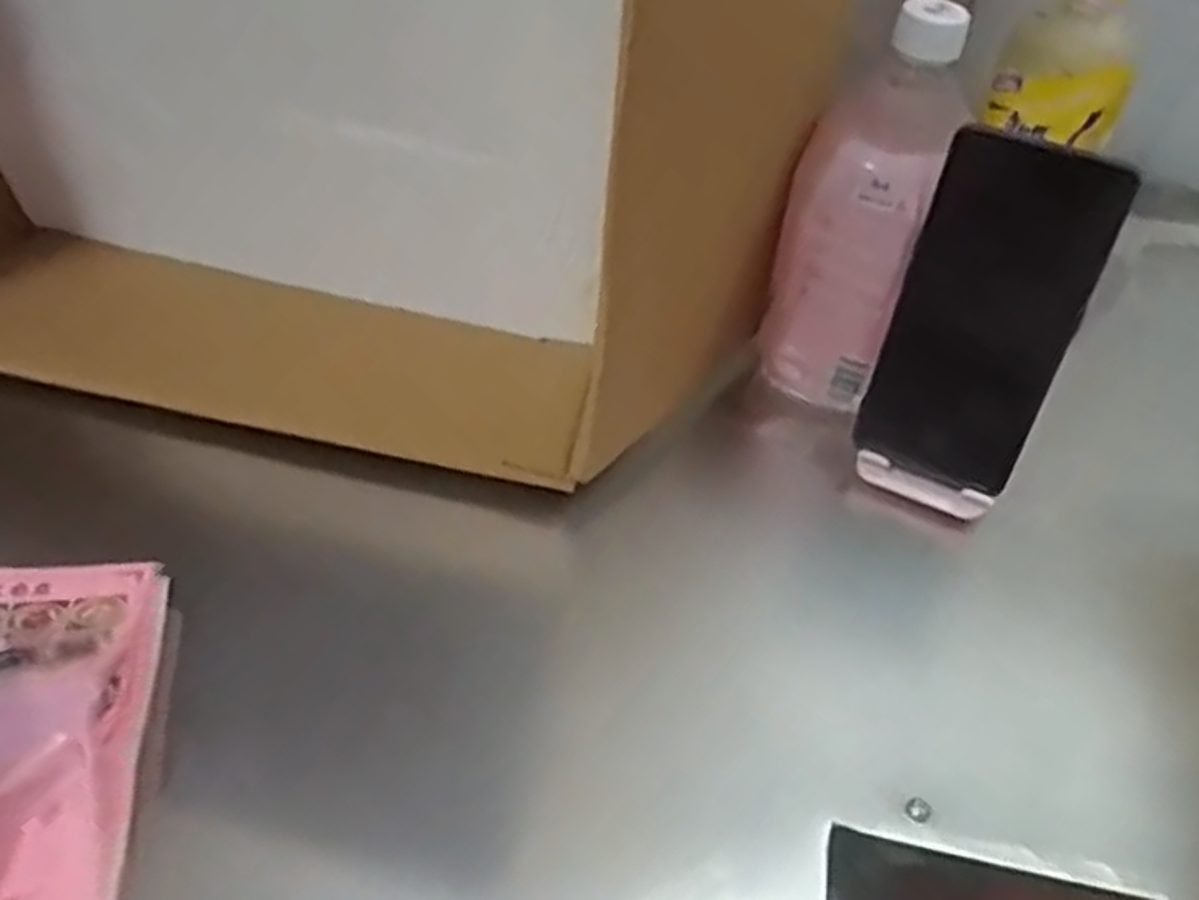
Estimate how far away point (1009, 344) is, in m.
0.428
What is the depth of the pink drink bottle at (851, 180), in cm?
47.3
